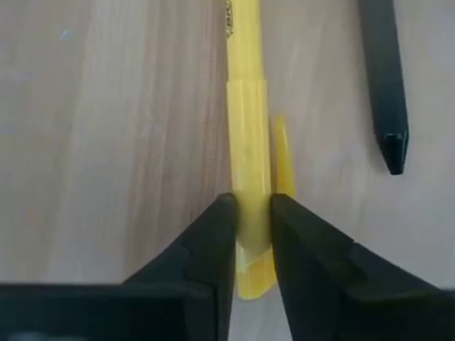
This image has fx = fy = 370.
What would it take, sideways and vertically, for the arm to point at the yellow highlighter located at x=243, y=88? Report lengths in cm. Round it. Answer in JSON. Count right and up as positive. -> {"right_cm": 0, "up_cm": 4}
